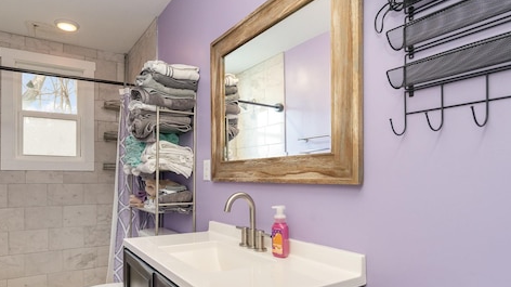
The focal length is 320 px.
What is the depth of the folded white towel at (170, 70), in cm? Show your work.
Endpoints: (143, 65), (199, 75)
Real size ~ 32.5 cm
Size in the image = sqrt((199 - 143)**2 + (75 - 65)**2) = 57 px
Depth = focal length * real size / size in the image = 320 * 32.5 / 57 = 182.5 cm
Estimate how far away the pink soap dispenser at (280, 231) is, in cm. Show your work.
Endpoints: (279, 205), (281, 257)
Real size ~ 19.1 cm
Size in the image = sqrt((281 - 279)**2 + (257 - 205)**2) = 52 px
Depth = focal length * real size / size in the image = 320 * 19.1 / 52 = 117.5 cm
